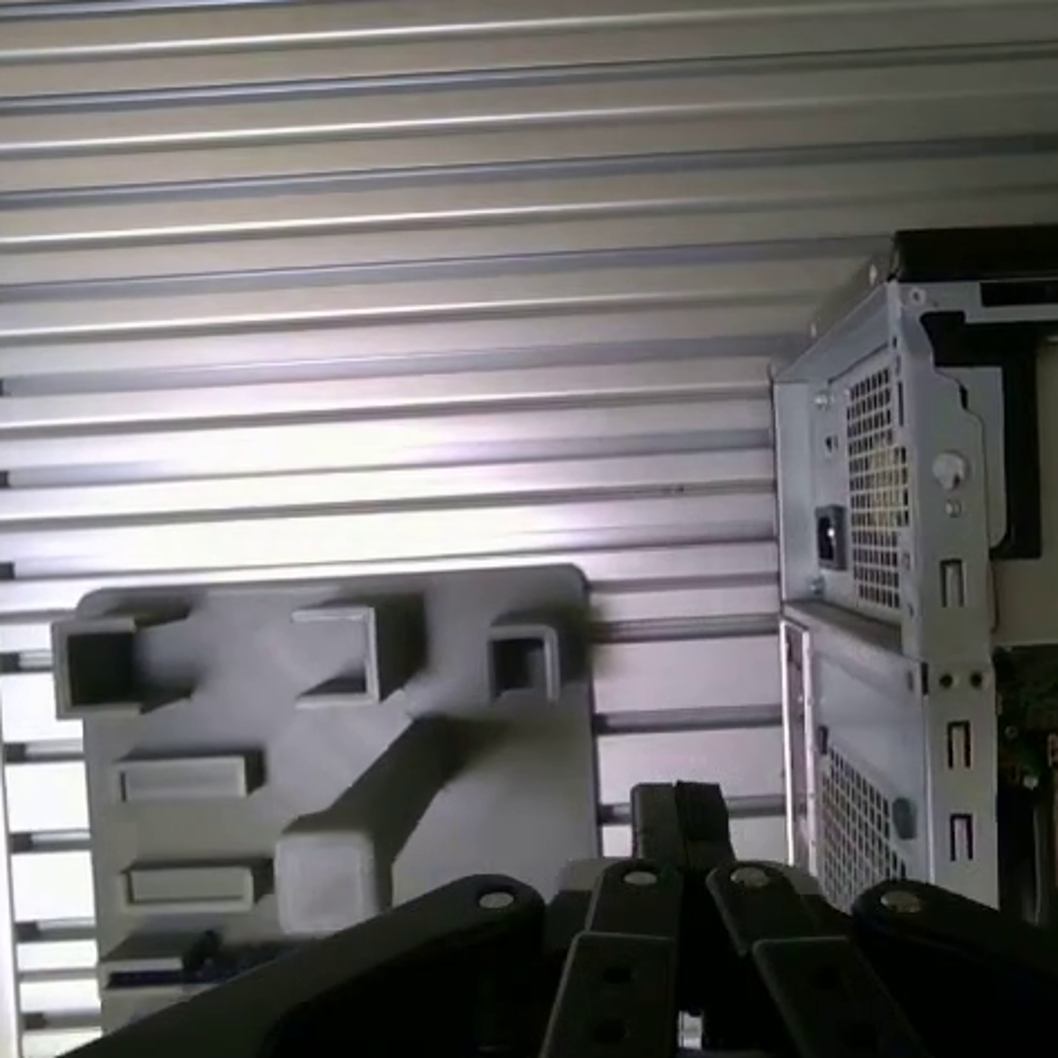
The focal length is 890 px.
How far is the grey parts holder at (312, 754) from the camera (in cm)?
38.2
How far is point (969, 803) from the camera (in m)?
0.21
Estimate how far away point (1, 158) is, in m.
0.38
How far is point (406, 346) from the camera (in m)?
0.38
